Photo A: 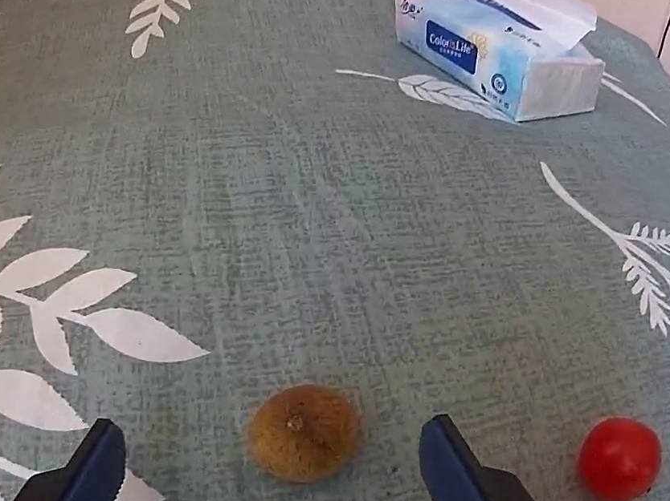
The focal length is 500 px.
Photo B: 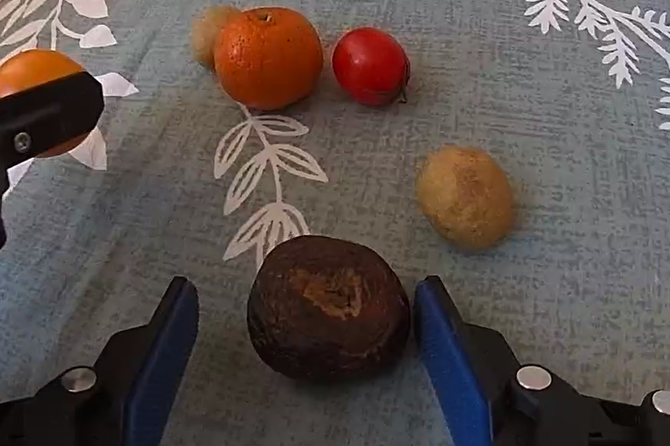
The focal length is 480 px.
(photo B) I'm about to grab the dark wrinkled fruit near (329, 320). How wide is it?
~4.0 cm
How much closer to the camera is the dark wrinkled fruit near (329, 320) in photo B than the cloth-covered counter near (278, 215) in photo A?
8.7 cm
